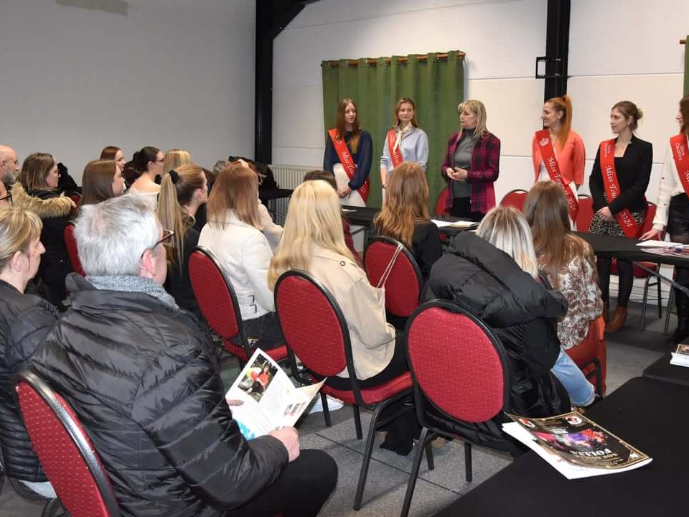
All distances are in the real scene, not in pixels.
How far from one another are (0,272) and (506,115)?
17.1ft

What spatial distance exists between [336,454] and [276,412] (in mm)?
1273

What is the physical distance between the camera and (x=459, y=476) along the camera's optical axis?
276cm

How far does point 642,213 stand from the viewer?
4.81 meters

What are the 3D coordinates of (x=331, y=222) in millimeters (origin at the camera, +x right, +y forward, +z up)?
(-47, 2648, 135)

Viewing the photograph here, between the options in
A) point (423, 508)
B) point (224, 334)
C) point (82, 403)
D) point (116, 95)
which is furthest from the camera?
point (116, 95)

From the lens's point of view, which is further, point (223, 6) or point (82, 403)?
point (223, 6)

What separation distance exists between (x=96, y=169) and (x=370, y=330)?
7.50ft

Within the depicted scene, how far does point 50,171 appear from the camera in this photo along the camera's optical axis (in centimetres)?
461

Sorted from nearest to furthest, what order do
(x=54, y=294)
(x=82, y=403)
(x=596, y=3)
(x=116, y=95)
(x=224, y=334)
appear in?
1. (x=82, y=403)
2. (x=224, y=334)
3. (x=54, y=294)
4. (x=596, y=3)
5. (x=116, y=95)

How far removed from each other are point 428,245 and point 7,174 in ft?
9.81

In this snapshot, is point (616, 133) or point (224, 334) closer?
point (224, 334)

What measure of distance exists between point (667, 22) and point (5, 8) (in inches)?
226

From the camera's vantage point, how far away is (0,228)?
211 cm

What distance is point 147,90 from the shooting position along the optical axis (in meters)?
7.78

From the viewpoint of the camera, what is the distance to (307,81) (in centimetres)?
841

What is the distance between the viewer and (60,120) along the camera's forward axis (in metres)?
7.09

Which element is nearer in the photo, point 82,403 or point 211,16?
point 82,403

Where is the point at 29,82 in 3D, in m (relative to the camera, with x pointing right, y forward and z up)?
(-3.05, 6.82, 1.70)

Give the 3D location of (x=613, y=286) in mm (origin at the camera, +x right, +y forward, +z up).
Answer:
(2201, 5872, -226)

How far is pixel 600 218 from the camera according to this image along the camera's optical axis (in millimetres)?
4862

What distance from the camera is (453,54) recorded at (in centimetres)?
674

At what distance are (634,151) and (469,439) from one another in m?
3.23
